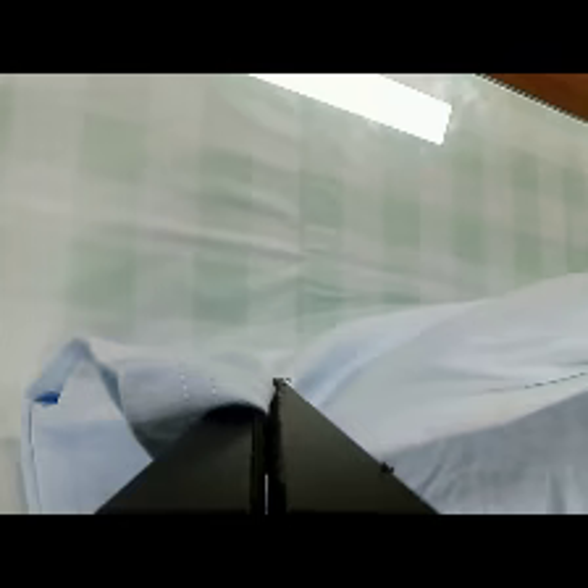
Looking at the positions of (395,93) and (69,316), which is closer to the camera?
(69,316)

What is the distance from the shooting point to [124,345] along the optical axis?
36.9 centimetres

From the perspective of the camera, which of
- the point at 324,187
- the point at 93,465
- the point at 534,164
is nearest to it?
the point at 93,465

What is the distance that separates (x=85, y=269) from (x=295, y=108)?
0.664 ft

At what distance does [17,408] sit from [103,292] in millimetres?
79

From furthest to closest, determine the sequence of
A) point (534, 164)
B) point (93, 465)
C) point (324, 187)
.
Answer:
1. point (534, 164)
2. point (324, 187)
3. point (93, 465)

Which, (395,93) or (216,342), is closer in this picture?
(216,342)

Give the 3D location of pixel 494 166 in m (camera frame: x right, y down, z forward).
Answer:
(0.201, -0.125, 0.572)

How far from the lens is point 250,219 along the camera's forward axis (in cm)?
42.7

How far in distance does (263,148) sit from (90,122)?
4.76 inches

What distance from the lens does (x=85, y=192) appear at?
14.57 inches

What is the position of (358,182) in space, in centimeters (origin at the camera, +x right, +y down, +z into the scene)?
(6.5, -9.3, 48.3)

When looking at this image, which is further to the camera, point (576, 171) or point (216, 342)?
point (576, 171)

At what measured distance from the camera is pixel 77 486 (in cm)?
33.7

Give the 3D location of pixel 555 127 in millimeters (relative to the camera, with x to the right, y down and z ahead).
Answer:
(283, -178, 633)

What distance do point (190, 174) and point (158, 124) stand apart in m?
0.037

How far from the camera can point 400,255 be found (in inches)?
19.43

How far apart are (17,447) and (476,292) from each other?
37.7 cm

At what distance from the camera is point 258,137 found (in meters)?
0.442

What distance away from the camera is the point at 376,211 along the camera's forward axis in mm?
488

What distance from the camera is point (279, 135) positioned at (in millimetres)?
452

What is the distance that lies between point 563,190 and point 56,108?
48.4 centimetres

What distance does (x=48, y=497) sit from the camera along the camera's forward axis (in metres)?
0.332
